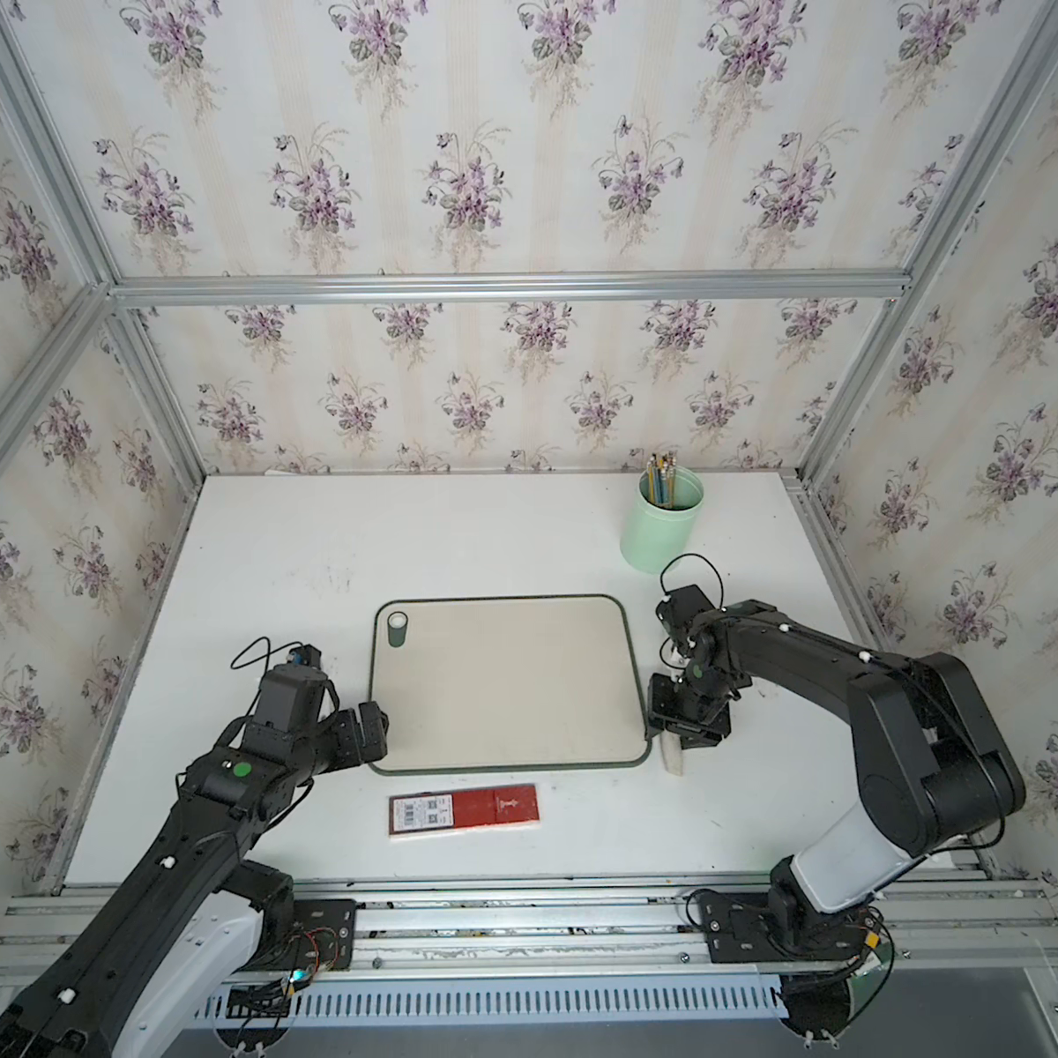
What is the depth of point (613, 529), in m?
1.134
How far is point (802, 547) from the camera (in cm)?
112.9
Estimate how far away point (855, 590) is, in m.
1.128
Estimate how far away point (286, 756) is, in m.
0.619
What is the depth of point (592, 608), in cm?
103.2
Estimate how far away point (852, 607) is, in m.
1.069
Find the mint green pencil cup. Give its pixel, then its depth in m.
(662, 518), 0.988 m
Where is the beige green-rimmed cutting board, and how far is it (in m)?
(496, 683), 0.945 m
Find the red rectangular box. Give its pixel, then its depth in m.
(485, 807), 0.826 m
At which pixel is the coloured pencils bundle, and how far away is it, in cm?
(660, 470), 99.5 cm
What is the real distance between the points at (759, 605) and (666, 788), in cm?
31.6
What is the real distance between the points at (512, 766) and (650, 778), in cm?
18.8
